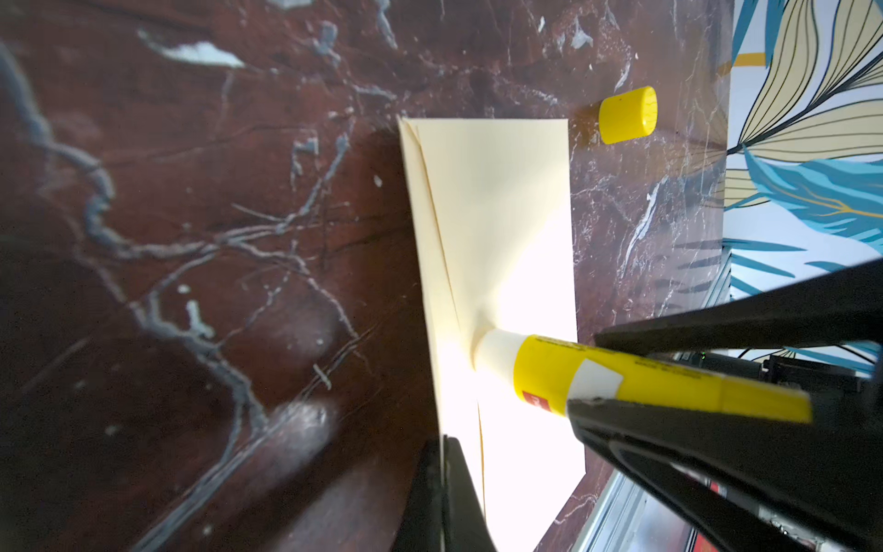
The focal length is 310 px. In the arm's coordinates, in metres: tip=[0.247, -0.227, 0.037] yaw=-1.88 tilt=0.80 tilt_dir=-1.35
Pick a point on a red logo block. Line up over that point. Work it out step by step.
Red logo block: pixel (536, 400)
Spot straight below the gripper: (400, 420)
Error right in the image ~ 0.036 m
Error up in the image ~ 0.007 m
Image right, in the arm's axes = (cos(yaw), sin(yaw)) = (cos(-1.88), sin(-1.88)) = (-0.304, -0.953)
Image up, in the arm's axes = (-sin(yaw), cos(yaw)) = (0.953, -0.304)
Move = error right * image right + error up * image up = 0.036 * (-0.304, -0.953) + 0.007 * (0.953, -0.304) = (-0.004, -0.036) m
Goal = tip + move = (0.247, -0.227) + (-0.004, -0.036) = (0.243, -0.263) m
Length of the move = sqrt((-0.004)**2 + (-0.036)**2) = 0.036 m
Lined up to begin with (within 0.02 m)? 0.036 >= 0.02, so no
